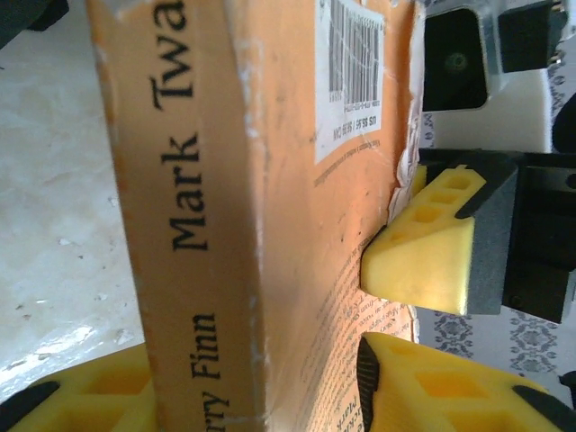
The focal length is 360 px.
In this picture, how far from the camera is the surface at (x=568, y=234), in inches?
5.3 in
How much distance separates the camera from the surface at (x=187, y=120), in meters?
0.043 m
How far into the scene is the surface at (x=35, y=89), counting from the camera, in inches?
9.6 in
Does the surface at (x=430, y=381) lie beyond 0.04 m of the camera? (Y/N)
Y
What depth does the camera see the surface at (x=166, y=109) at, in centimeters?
4.3 cm
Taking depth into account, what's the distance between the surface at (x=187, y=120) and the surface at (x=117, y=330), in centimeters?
30.0 cm
